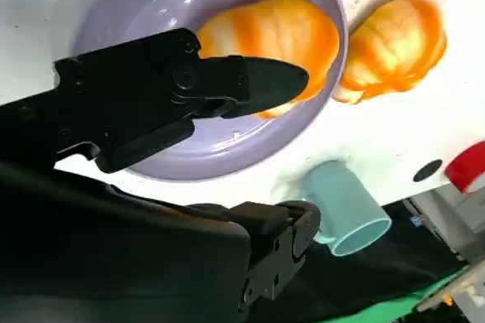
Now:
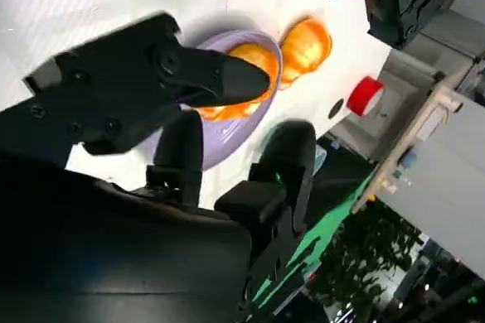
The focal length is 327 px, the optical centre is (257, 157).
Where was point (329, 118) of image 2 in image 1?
[414, 180]
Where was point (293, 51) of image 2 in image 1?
[375, 38]
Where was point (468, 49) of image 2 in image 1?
out of view
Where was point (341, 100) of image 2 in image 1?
[439, 162]
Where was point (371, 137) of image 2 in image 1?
[467, 228]
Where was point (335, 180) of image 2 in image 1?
[403, 265]
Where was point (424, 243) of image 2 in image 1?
out of view
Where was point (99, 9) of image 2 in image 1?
out of view
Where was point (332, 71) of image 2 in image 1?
[435, 111]
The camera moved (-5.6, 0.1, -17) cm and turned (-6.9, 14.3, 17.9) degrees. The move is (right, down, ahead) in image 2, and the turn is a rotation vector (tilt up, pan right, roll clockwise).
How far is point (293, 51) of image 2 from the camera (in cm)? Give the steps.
In image 1: (375, 38)
Lens distortion: small
Without the rotation = (375, 38) rotated by (6.9, -14.3, -17.9) degrees = (246, -21)
Disparity in y = -21 - 51 = -72 px
Pixels from centre = -21 - 157 = -178 px
Depth = (focal length * move down - pixels from centre * move ahead) / disparity = (327 * 0.1 - (-178) * (-17)) / (-72) = (32.7 - 3026) / (-72) = -2993.3 / (-72) = 41.6 cm
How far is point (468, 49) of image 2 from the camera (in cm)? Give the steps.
In image 1: out of view, so can't triangulate
Depth ≈ 169.1 cm
